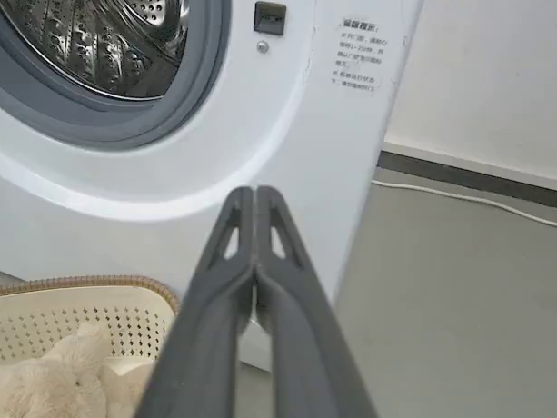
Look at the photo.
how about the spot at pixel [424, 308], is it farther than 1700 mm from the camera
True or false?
False
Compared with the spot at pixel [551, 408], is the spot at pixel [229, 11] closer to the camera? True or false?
True
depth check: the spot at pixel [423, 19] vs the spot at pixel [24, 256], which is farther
spot at pixel [423, 19]
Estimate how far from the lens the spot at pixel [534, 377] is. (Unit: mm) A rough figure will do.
663
